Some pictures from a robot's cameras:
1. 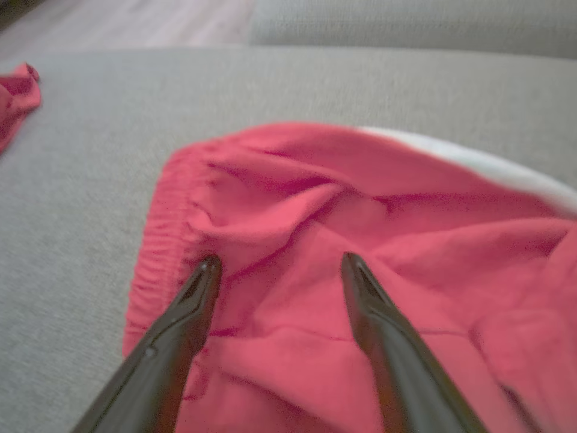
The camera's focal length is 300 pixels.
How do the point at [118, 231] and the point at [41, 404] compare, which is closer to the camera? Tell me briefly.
I'd say the point at [41, 404].
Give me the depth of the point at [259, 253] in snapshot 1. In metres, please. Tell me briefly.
It's 0.110 m away.
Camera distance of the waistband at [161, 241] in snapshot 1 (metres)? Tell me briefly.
Looks like 0.104 m.
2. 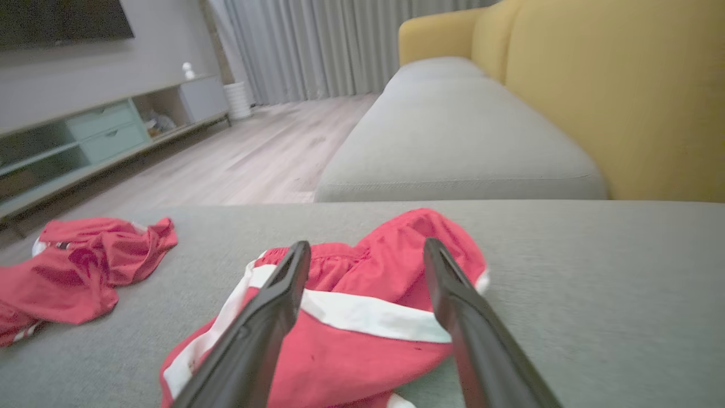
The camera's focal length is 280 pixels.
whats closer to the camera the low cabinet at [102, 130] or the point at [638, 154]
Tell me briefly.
The point at [638, 154] is nearer the lens.
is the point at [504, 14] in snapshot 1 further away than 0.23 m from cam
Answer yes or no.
Yes
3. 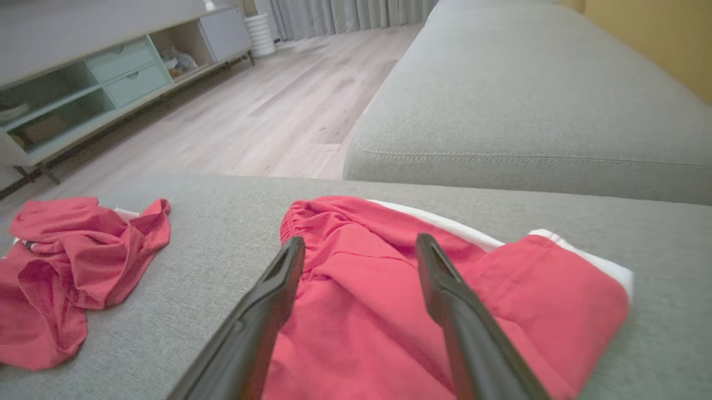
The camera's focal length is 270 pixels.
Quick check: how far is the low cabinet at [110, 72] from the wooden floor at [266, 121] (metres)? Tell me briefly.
I'd say 1.020 m.
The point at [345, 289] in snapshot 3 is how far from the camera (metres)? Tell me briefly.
Somewhere near 0.142 m.
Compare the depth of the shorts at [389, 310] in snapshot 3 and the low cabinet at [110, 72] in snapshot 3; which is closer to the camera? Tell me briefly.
The shorts are closest.
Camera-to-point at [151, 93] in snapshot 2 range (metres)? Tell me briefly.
Around 2.270 m.
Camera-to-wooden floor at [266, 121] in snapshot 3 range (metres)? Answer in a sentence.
The wooden floor at [266, 121] in snapshot 3 sits about 1.513 m away.
